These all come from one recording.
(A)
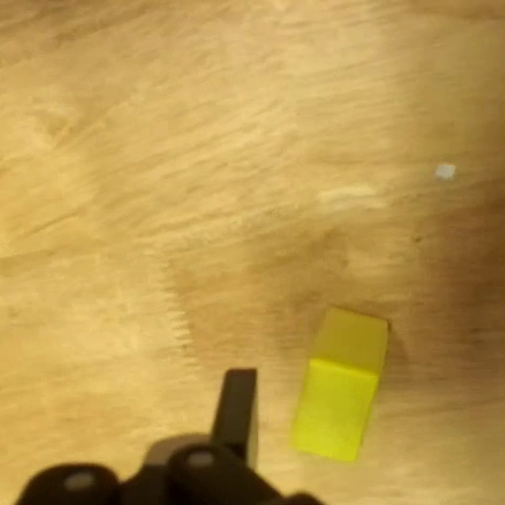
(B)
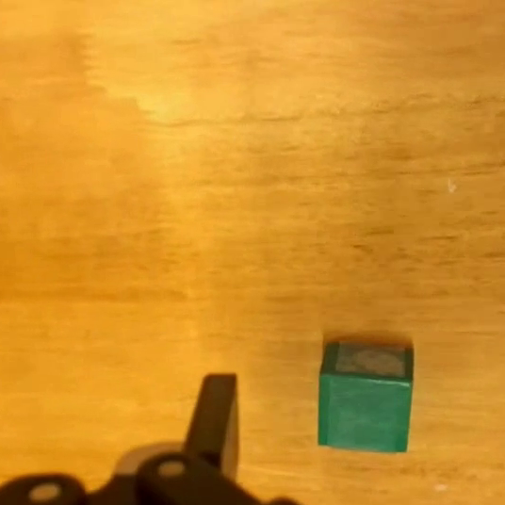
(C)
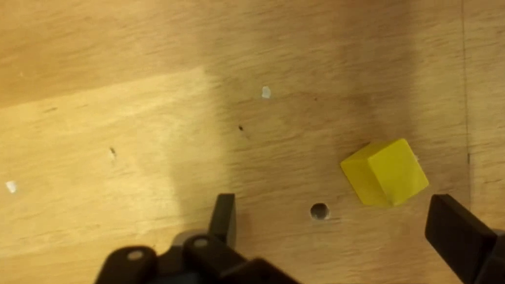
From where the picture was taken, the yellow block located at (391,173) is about 7 inches away.
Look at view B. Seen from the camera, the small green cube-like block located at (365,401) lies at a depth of 10 inches.
